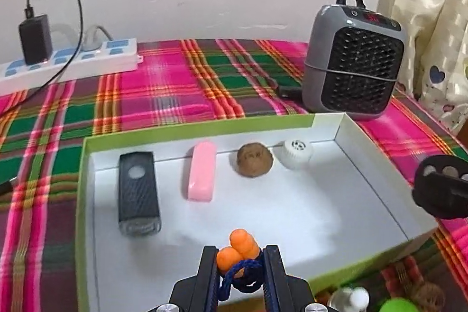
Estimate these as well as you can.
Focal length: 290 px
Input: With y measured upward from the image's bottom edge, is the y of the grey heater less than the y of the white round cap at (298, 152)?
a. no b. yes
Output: a
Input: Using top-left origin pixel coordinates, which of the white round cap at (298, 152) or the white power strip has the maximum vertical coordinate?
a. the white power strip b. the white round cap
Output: b
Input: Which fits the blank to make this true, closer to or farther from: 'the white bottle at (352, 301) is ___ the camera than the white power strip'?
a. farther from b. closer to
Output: b
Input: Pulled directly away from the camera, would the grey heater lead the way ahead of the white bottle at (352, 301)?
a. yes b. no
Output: a
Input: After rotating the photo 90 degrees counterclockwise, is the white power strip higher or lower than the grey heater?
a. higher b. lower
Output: b
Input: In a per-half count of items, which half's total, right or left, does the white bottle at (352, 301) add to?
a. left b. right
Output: b
